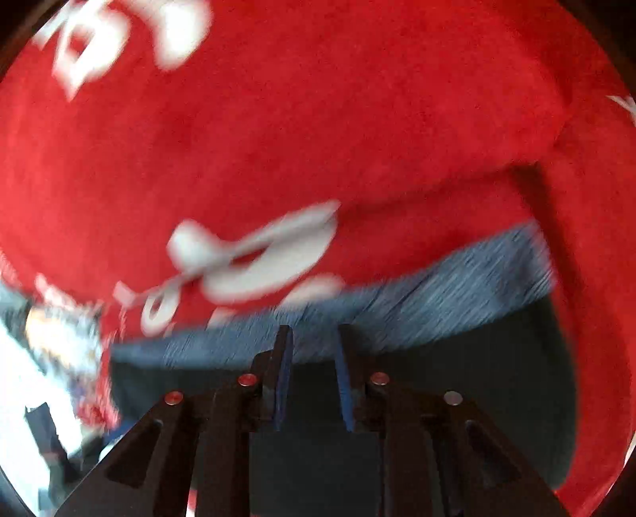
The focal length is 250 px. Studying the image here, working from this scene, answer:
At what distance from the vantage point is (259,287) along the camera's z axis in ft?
0.645

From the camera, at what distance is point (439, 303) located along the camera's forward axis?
11.9 centimetres

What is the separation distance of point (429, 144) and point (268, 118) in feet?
0.253

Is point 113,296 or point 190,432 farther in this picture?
point 113,296

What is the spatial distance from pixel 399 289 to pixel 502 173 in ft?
0.344

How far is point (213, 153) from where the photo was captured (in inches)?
4.34

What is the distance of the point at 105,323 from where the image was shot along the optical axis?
56.8 centimetres

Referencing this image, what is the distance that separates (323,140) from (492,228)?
0.112m

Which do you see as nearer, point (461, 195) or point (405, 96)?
point (405, 96)

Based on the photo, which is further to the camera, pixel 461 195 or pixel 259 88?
pixel 461 195

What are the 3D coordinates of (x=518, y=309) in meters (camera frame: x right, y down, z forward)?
(0.119, 0.022, 0.102)

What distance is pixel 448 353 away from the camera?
11.7 centimetres

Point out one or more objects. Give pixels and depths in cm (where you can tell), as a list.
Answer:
- pants (477,378): 10.6 cm
- waistband (437,290)

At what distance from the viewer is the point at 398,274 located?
0.472ft

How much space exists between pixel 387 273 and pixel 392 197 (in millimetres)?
48

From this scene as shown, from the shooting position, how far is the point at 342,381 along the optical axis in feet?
0.292

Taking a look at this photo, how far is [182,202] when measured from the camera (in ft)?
0.441

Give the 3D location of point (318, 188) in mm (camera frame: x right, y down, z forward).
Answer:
(4, -42, 123)
